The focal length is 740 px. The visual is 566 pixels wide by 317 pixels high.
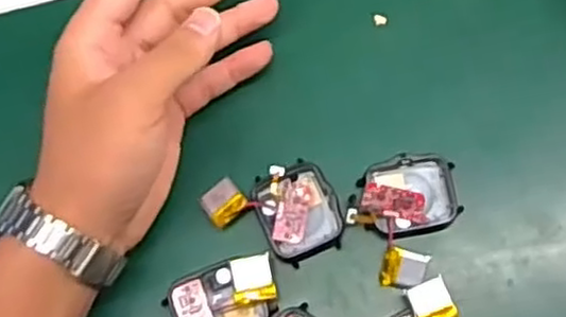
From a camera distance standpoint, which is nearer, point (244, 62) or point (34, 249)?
point (34, 249)

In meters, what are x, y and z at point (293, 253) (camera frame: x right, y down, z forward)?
(0.006, 0.047, 0.364)

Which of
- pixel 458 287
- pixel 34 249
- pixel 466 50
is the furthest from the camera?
pixel 466 50

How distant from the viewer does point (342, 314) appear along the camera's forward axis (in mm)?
360

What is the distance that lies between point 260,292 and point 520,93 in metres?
0.174

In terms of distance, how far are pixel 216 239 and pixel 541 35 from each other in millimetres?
205

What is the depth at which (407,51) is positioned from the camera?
0.400 meters

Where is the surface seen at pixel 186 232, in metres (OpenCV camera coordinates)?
(-0.046, 0.036, 0.371)

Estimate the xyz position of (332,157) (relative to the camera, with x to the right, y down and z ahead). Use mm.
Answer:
(26, -1, 386)

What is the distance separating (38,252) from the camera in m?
0.316

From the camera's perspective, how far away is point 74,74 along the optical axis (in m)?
0.329

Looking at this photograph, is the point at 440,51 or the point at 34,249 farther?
the point at 440,51

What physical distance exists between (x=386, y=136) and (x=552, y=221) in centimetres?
9.6

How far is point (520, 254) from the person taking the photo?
0.362 meters

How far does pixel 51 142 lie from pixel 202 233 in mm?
85

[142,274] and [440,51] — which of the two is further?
[440,51]

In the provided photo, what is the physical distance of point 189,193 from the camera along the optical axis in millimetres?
377

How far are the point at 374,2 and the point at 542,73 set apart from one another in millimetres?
99

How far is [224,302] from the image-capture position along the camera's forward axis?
361 millimetres

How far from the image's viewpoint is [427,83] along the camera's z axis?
0.396 metres

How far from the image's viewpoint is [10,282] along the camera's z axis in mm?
309

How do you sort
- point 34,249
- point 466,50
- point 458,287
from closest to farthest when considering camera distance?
point 34,249
point 458,287
point 466,50

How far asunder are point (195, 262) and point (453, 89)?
0.162m
